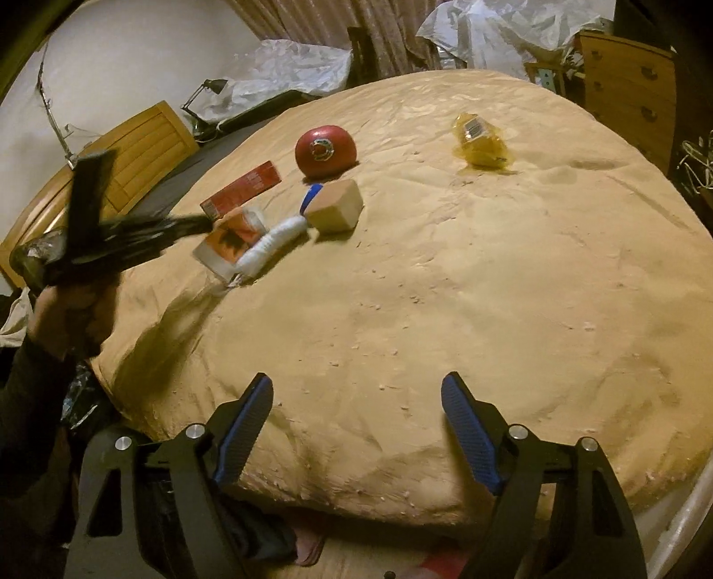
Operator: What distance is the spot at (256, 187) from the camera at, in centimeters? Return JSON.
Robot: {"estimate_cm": 35.1}
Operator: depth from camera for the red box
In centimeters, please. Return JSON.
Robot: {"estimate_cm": 34.9}
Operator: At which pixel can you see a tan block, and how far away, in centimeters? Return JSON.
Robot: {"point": [335, 206], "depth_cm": 21.7}
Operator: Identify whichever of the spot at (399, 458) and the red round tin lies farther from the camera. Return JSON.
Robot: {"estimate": "red round tin"}
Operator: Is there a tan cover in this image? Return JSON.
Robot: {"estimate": true}
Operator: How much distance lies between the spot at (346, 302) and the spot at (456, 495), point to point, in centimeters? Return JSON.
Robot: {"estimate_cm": 13.6}
